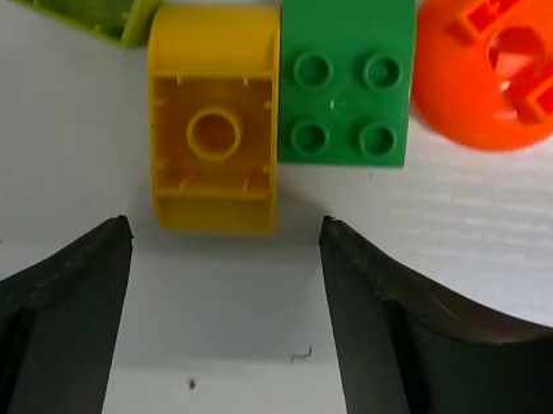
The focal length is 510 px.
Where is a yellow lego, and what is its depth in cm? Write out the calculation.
Location: (214, 55)
Edge pixels: (210, 231), (215, 6)
Apparent span = √((215 − 210)² + (231 − 6)²) = 225 px
True span ≈ 5.8 cm
Depth = focal length × true span / apparent span = 510 × 5.8 / 225 = 13.1 cm
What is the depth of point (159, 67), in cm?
12.4
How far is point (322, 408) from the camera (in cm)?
16.6
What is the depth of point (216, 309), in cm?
16.1
